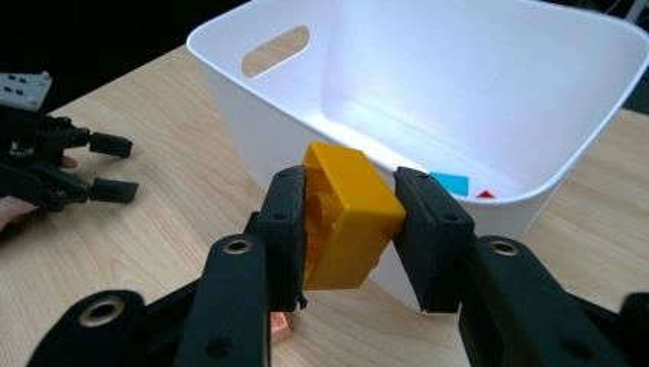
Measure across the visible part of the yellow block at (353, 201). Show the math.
Real size ~ 4.8 cm
Edges: (353, 150), (355, 286)
Size in the image = sqrt((355 - 353)**2 + (286 - 150)**2) = 136 px
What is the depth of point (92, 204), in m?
0.351
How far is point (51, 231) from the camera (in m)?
0.334
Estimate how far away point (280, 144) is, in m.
0.208
